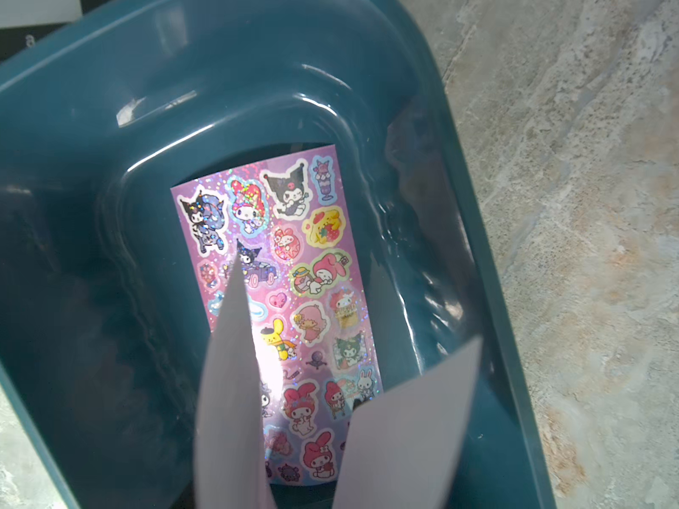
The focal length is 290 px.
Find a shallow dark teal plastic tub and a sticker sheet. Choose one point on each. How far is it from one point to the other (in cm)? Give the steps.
Shallow dark teal plastic tub: pixel (166, 92), depth ≈ 11.1 cm
Sticker sheet: pixel (265, 213), depth ≈ 14.1 cm
Offset across the image ≈ 5.3 cm
Depth offset = 14.1 - 11.1 = 3.0 cm
Distance = √(offset across the image² + depth offset²) = √(5.3² + 3.0²) = 6.1 cm
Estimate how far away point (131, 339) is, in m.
0.146
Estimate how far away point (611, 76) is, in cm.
14.1
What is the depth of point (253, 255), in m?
0.145
